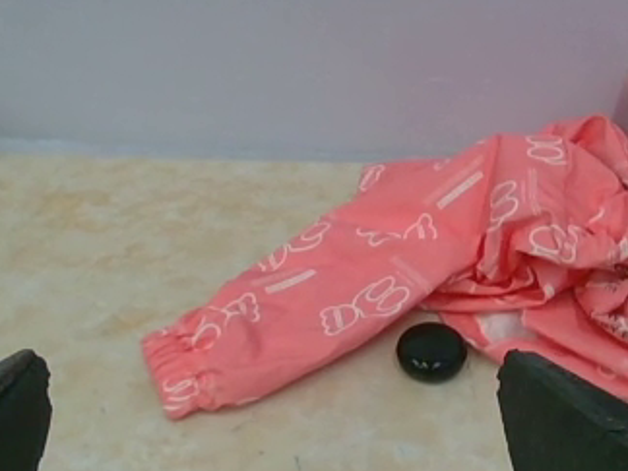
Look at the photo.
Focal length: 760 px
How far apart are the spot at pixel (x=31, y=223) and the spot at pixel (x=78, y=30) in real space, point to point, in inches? about 8 in
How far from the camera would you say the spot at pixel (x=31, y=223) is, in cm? about 73 cm
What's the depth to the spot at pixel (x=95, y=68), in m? about 0.78 m
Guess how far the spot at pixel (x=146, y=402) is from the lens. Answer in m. about 0.53 m
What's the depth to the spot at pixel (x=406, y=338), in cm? about 54 cm
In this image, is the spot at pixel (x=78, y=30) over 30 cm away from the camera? yes
